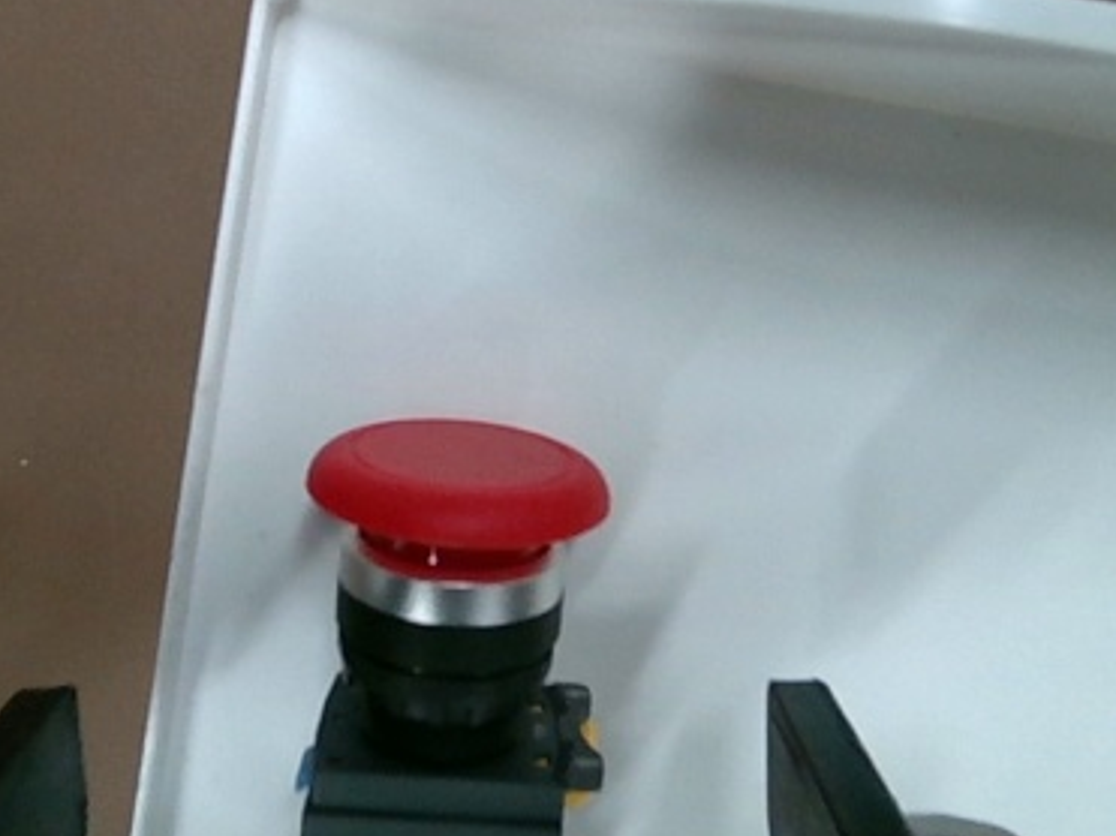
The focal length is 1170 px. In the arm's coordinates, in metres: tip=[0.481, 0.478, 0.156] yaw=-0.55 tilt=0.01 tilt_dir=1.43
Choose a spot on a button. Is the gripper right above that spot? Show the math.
Button: pixel (443, 714)
Where the gripper would land: (426, 683)
Error right in the picture: about 0.003 m
Error up in the picture: about -0.004 m
Picture right, in the arm's axes = (cos(yaw), sin(yaw)) = (cos(-0.55), sin(-0.55)) = (0.853, -0.523)
Picture up, in the arm's axes = (-sin(yaw), cos(yaw)) = (0.523, 0.853)
Move = error right * picture right + error up * picture up = 0.003 * (0.853, -0.523) + (-0.004) * (0.523, 0.853) = (0.000, -0.005) m
Goal = tip + move = (0.481, 0.478) + (0.000, -0.005) = (0.481, 0.473) m
Length of the move = sqrt(0.000^2 + (-0.005)^2) = 0.005 m
Lined up (within 0.02 m)? 0.005 < 0.02, so yes
